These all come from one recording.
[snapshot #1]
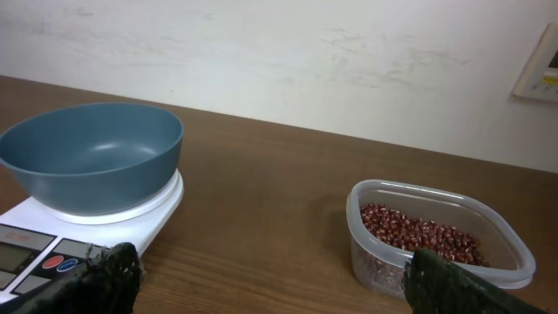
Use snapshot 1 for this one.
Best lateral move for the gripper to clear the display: right.
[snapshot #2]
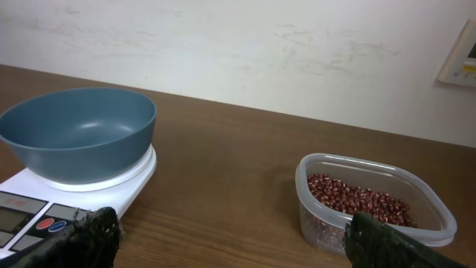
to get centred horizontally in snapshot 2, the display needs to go right.
